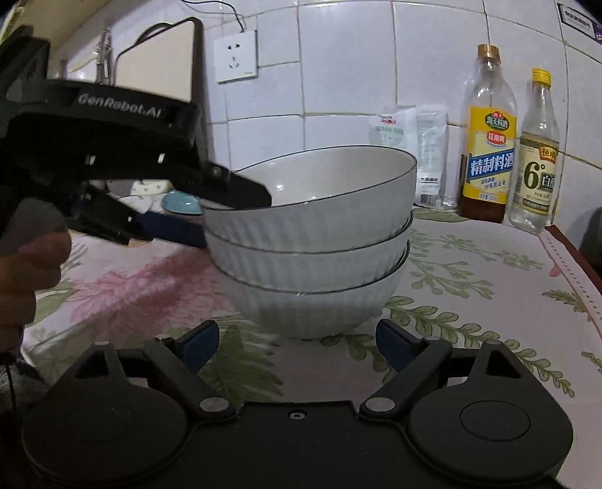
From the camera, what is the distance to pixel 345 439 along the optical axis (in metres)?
0.048

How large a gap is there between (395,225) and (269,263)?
5.5cm

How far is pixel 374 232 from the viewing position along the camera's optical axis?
0.362ft

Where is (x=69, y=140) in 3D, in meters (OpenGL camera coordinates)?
(-0.084, 0.045, -0.070)

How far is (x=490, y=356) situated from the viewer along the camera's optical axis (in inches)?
2.84

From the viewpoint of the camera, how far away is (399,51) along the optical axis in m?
0.310

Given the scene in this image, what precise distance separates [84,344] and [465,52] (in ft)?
1.850

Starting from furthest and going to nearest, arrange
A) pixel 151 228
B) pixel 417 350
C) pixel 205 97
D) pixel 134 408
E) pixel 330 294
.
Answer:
pixel 205 97 > pixel 151 228 > pixel 330 294 > pixel 417 350 > pixel 134 408

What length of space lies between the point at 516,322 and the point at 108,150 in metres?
0.268

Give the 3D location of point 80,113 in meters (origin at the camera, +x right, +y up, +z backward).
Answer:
(-0.071, 0.049, -0.061)

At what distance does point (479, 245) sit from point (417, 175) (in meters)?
0.137

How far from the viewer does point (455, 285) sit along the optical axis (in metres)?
0.211

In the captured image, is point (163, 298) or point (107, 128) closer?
point (107, 128)

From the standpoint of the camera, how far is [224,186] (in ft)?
0.416

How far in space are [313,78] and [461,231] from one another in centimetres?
31.9

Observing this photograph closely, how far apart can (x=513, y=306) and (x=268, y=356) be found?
0.198 metres

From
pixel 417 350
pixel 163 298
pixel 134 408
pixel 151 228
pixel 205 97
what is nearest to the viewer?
pixel 134 408

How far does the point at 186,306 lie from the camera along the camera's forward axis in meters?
0.203

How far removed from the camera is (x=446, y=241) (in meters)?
0.283

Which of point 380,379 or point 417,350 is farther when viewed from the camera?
point 380,379

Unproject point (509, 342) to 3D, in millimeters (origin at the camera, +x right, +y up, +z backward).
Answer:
(149, -56, -149)

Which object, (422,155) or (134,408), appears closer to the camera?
(134,408)

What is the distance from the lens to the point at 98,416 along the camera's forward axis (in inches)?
1.71
